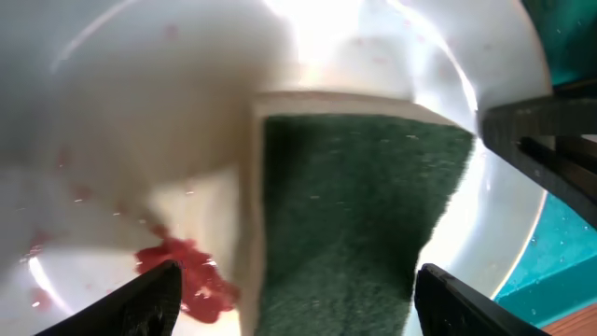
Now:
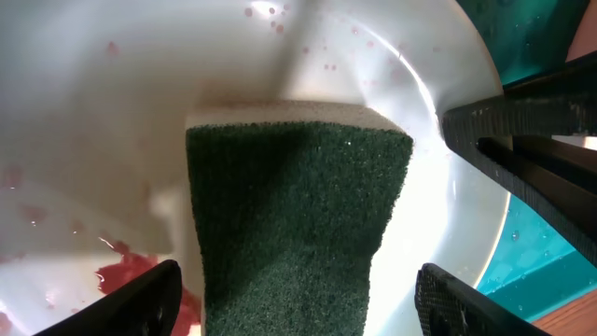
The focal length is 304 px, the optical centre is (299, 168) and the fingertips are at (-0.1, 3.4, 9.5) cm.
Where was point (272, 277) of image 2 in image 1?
[323, 267]
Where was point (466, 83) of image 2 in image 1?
[513, 82]
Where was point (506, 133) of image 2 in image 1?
[554, 133]
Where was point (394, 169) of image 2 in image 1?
[454, 164]
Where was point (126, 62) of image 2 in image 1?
[185, 45]
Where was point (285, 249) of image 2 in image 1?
[338, 239]
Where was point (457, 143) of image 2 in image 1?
[496, 141]
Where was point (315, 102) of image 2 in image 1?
[366, 95]
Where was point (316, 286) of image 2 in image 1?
[363, 277]
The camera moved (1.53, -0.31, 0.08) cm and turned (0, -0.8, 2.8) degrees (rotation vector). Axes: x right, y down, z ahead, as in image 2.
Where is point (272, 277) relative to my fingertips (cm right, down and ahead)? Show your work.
Same point in image 1: (323, 267)
Lens distortion: small
Without the rotation = (323, 267) rotated by (0, 0.8, -2.8) degrees = (332, 266)
Disparity in x = 332 − 272 = 60 px
Pixels from centre = 332 − 299 = 33 px
Depth = (focal length × move right − pixels from centre × move ahead) ÷ disparity = (304 × 1.53 − 33 × 0.08) ÷ 60 = (465.12 − 2.64) ÷ 60 = 462.48 ÷ 60 = 7.7 cm
Right of the camera = (x − centre x) × depth ÷ focal length = (272 − 299) × 7.7 ÷ 304 = -0.7 cm
Down from the camera = (y − centre y) × depth ÷ focal length = (277 − 168) × 7.7 ÷ 304 = 2.8 cm
From the fingertips = (right, down, depth) − fingertips = (-0.7, 2.8, 7.7) − (-0.1, 3.4, 9.5) = (-0.6, -0.6, -1.8) cm
Would the fingertips close on that exact spot? maybe
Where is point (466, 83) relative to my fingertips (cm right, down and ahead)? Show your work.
Same point in image 1: (513, 82)
Lens distortion: small
Without the rotation = (513, 82) rotated by (0, 0.8, -2.8) degrees = (515, 71)
Disparity in x = 515 − 466 = 49 px
Pixels from centre = 515 − 299 = 216 px
Depth = (focal length × move right − pixels from centre × move ahead) ÷ disparity = (304 × 1.53 − 216 × 0.08) ÷ 49 = (465.12 − 17.28) ÷ 49 = 447.84 ÷ 49 = 9.1 cm
Right of the camera = (x − centre x) × depth ÷ focal length = (466 − 299) × 9.1 ÷ 304 = 5.0 cm
Down from the camera = (y − centre y) × depth ÷ focal length = (83 − 168) × 9.1 ÷ 304 = -2.5 cm
From the fingertips = (right, down, depth) − fingertips = (5.0, -2.5, 9.1) − (-0.1, 3.4, 9.5) = (5.1, -5.9, -0.4) cm
Would the fingertips close on that exact spot? no
